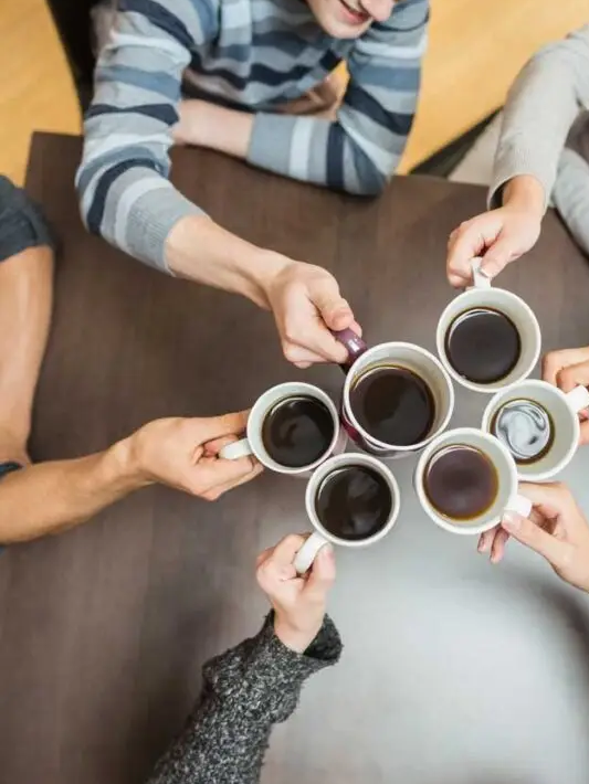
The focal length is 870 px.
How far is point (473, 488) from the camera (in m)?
0.789
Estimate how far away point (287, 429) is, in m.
0.812
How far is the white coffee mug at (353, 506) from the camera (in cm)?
79.2
